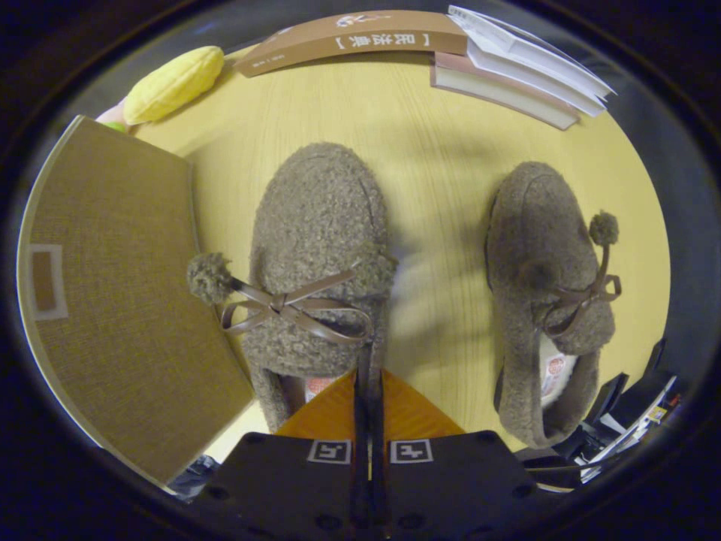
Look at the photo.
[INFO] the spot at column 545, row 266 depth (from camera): 10.0 centimeters
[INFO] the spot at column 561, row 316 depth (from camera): 8.7 centimeters
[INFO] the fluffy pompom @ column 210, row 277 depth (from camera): 8.2 centimeters
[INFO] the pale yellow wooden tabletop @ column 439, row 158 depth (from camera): 17.6 centimeters
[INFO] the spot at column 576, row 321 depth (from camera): 8.2 centimeters
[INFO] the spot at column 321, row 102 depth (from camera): 18.5 centimeters
